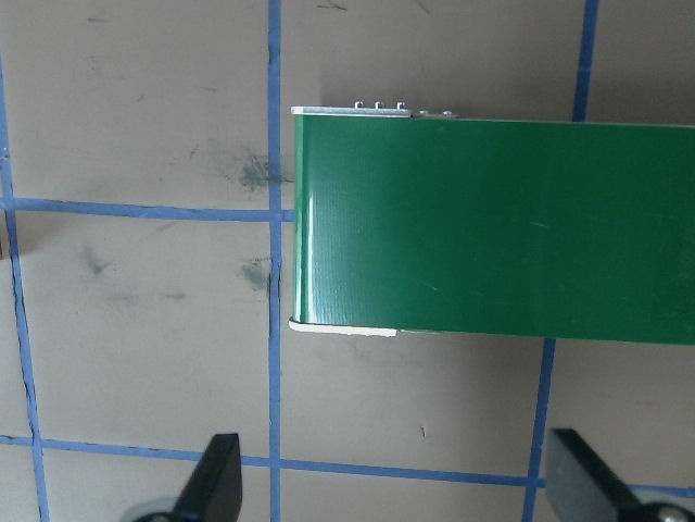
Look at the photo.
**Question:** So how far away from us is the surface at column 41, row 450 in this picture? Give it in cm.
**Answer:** 49.9 cm

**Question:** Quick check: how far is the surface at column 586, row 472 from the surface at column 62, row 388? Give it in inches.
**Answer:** 19.7 in

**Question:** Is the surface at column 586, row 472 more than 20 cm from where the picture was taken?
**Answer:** nope

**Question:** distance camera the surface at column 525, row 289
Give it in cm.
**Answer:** 35.4 cm

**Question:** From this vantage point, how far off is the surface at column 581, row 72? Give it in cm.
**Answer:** 38.8 cm

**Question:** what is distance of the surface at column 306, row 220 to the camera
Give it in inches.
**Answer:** 14.1 in

